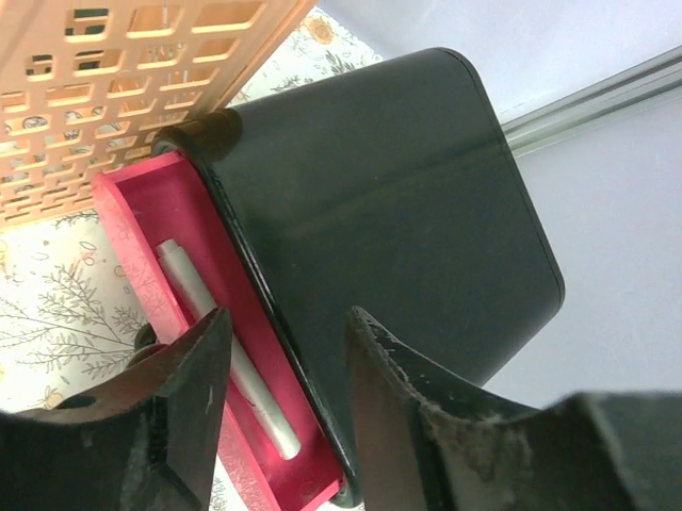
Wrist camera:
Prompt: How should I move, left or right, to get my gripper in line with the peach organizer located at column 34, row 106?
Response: Hmm, left.

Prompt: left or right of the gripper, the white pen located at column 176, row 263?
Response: Easy: left.

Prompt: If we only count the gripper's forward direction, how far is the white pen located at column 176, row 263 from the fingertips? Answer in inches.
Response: 1.4in ahead.

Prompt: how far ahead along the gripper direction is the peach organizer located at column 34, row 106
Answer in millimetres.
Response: About 57mm along the axis.

